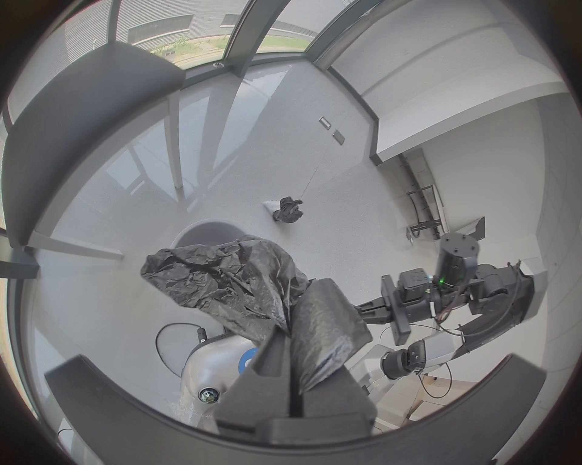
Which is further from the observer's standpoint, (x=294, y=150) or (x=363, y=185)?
(x=363, y=185)

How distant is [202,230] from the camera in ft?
1.072

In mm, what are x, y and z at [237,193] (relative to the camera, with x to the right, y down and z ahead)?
(-226, -169, 633)

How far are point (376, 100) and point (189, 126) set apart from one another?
8.370ft

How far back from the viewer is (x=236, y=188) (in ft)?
2.083

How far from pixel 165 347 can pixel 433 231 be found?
168.07 inches

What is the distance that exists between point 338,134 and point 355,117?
73.3 centimetres

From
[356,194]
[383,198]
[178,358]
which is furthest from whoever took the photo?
[383,198]

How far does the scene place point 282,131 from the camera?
841mm

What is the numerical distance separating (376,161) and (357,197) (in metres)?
0.695

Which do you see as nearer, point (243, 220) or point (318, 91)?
point (243, 220)

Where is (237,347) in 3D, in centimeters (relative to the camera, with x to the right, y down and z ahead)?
(-12.7, 27.5, 31.4)

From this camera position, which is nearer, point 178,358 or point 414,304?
point 414,304

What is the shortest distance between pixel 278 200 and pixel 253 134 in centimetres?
38.7

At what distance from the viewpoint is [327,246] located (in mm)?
859

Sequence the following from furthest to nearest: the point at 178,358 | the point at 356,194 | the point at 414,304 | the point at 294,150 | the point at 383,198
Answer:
the point at 383,198 > the point at 356,194 > the point at 294,150 > the point at 178,358 > the point at 414,304

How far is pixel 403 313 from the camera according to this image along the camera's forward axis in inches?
6.75

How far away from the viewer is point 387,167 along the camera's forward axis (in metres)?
1.724

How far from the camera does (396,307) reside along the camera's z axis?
0.594 ft

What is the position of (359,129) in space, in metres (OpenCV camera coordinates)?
(0.790, -1.201, 1.504)

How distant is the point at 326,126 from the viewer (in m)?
1.123

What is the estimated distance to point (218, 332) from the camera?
491 millimetres

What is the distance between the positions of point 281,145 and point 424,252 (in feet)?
9.103
